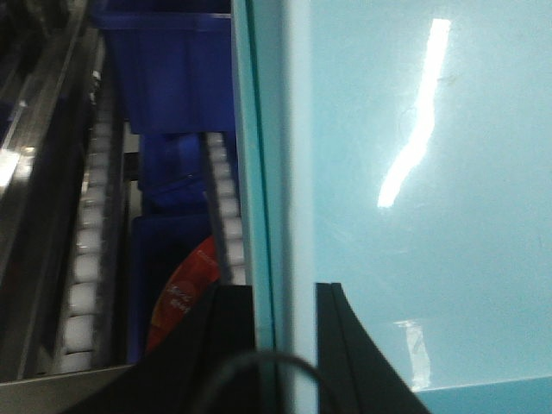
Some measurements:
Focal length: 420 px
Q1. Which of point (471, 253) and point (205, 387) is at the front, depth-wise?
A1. Point (205, 387), I think.

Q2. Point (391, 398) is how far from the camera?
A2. 6.8 centimetres.

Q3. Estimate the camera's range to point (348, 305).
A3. I'd estimate 9.5 centimetres.

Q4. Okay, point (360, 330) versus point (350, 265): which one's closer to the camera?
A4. Point (360, 330), it seems.

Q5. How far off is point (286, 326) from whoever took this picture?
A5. It's roughly 8.2 centimetres from the lens.

